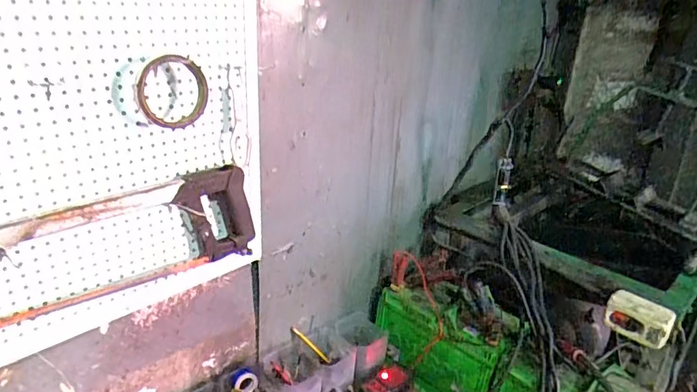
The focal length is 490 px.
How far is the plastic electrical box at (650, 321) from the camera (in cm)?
90.8
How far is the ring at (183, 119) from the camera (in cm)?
62.4
